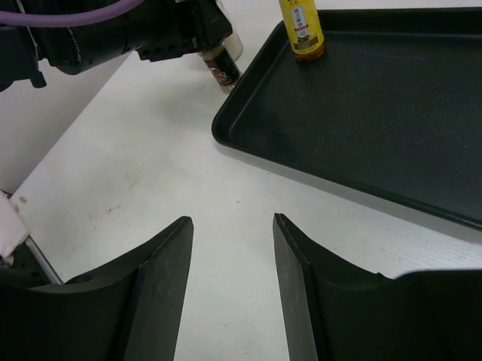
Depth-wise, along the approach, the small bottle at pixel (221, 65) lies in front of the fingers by 305 millimeters.
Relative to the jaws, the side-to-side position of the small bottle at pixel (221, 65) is 21 millimeters to the left.
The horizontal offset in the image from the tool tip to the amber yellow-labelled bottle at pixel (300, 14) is 76 millimeters to the right.
